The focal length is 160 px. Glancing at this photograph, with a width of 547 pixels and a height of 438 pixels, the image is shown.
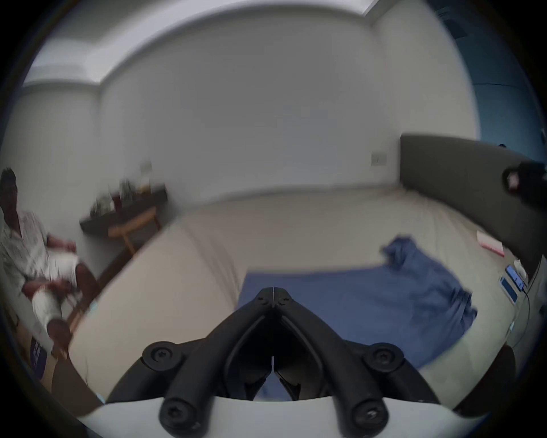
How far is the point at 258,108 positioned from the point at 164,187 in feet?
3.67

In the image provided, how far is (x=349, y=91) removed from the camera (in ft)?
3.24

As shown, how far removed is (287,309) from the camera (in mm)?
82

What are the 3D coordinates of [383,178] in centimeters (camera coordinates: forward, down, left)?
(130.2, -39.3, -105.8)

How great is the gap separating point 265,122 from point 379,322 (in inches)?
52.98

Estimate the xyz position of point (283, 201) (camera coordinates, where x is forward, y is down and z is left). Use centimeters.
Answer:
(108.2, -12.4, -6.3)

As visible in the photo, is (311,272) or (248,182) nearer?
(311,272)

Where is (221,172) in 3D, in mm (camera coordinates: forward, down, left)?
(1286, -401, 442)

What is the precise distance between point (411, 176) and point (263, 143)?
1324mm

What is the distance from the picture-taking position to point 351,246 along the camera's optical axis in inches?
21.74

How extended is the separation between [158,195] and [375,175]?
201.0cm

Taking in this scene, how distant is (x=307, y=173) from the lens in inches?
51.17

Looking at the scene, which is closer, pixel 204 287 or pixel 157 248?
pixel 204 287

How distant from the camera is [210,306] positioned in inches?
15.04

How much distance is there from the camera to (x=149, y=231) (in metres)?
1.17

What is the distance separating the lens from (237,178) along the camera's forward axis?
1.31 m

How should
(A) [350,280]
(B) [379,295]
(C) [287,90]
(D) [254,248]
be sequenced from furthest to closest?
(C) [287,90] → (D) [254,248] → (A) [350,280] → (B) [379,295]

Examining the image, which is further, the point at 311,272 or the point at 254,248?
the point at 254,248

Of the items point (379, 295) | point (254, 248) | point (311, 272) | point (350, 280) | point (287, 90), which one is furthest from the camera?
point (287, 90)

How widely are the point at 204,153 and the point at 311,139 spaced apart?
0.88 m

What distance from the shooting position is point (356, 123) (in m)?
1.10

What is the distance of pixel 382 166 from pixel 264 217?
4.055ft

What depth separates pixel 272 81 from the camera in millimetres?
977
